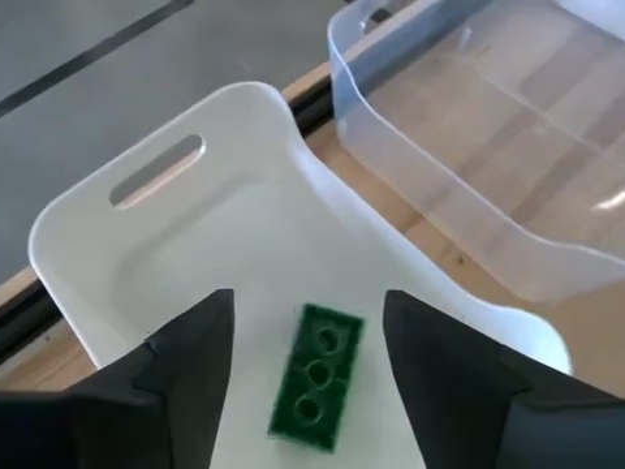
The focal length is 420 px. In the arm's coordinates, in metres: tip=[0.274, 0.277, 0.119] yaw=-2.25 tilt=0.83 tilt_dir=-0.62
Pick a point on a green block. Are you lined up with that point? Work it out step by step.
Green block: pixel (315, 371)
Spot straight below the gripper: (316, 380)
Error right in the image ≈ 0.000 m
Error up in the image ≈ 0.004 m
Image right, in the arm's axes = (cos(yaw), sin(yaw)) = (cos(-2.25), sin(-2.25)) = (-0.628, -0.778)
Image up, in the arm's axes = (-sin(yaw), cos(yaw)) = (0.778, -0.628)
Move = error right · image right + error up · image up = 0.000 · (-0.628, -0.778) + 0.004 · (0.778, -0.628) = (0.003, -0.003) m
New position = tip + move = (0.274, 0.277) + (0.003, -0.003) = (0.277, 0.274) m
Length of the move = √(0.003² + (-0.003)²) = 0.004 m
Lined up (within 0.02 m)? 0.004 < 0.02, so yes
